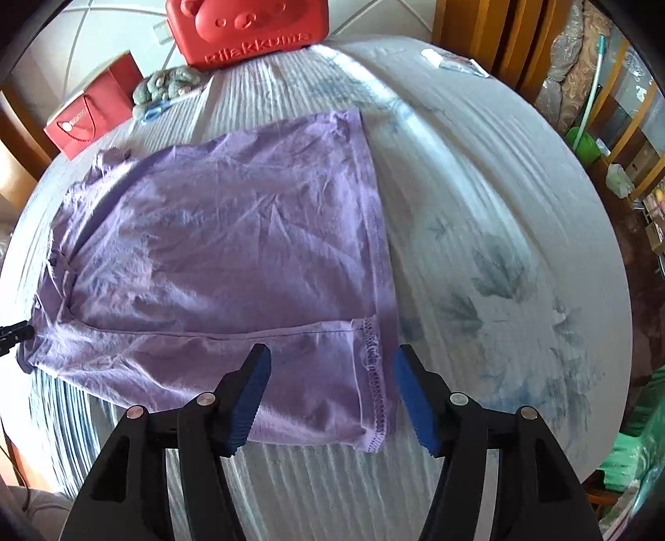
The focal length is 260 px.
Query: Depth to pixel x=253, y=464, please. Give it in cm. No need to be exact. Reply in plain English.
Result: Pixel x=253, y=464 is at a depth of 14 centimetres.
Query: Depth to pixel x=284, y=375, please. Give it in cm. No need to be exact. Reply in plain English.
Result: Pixel x=284, y=375 is at a depth of 15 centimetres.
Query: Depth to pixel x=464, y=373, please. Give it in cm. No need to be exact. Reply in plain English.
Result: Pixel x=464, y=373 is at a depth of 15 centimetres.
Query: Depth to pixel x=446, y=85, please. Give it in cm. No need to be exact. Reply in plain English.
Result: Pixel x=446, y=85 is at a depth of 28 centimetres.
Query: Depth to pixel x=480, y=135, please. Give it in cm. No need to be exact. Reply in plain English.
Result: Pixel x=480, y=135 is at a depth of 23 centimetres.
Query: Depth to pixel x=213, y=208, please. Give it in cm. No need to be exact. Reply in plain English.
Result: Pixel x=213, y=208 is at a depth of 21 centimetres.
